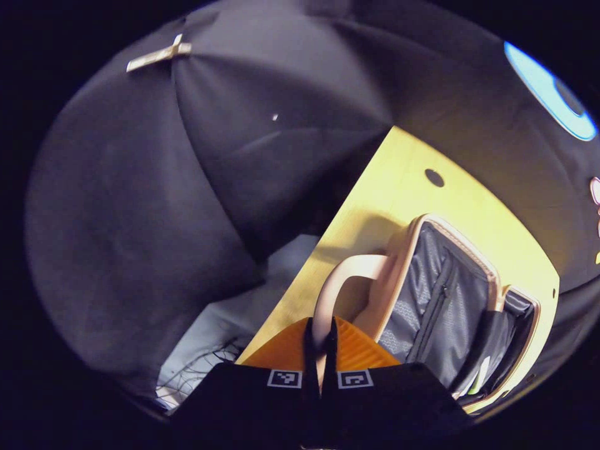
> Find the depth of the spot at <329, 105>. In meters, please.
0.354 m.
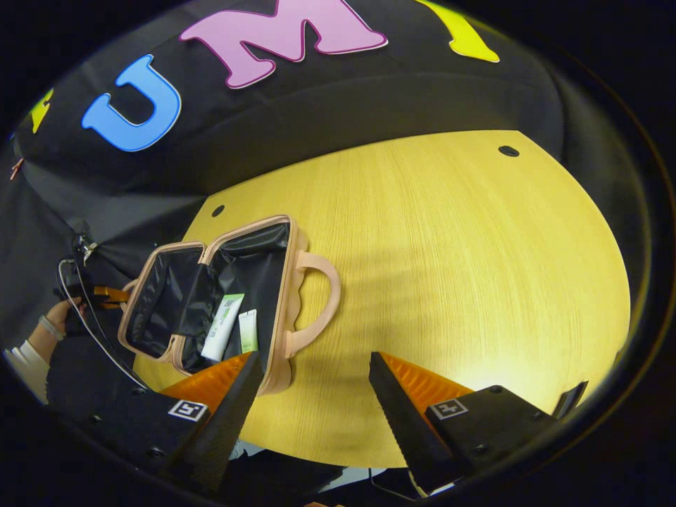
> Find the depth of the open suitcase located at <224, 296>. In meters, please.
0.413 m.
